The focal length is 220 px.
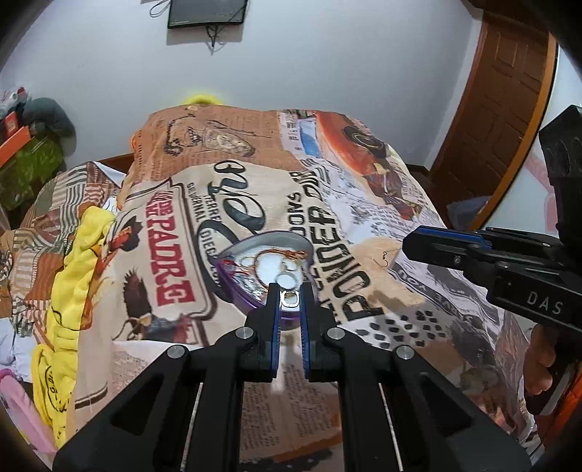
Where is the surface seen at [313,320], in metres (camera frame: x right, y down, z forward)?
(0.009, 0.037, 0.089)

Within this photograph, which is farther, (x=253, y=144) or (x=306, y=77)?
(x=306, y=77)

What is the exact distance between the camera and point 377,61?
3.622 feet

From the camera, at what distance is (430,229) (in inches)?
5.04

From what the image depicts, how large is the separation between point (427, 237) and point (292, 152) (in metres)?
0.466

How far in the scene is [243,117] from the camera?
603mm

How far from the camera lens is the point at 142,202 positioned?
13.04 inches

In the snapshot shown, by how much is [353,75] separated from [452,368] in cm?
158.4

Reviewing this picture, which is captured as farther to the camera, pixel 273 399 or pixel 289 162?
pixel 289 162

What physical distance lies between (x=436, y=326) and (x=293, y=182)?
30.8 cm

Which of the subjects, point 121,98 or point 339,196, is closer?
point 339,196

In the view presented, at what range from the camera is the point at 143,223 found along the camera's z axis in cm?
23.0

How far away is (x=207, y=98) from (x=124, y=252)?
118.5 centimetres

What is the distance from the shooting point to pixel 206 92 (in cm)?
102.5

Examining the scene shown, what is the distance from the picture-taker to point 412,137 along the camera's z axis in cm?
168.9

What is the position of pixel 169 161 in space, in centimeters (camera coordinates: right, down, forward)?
(-24.7, -14.7, 38.9)

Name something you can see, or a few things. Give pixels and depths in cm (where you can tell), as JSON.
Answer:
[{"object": "yellow cloth", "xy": [69, 271]}, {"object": "wooden door", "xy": [501, 109]}, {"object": "purple heart-shaped box", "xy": [229, 280], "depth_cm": 19.3}, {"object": "small silver ring", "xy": [290, 298]}]

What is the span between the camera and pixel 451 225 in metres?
1.430
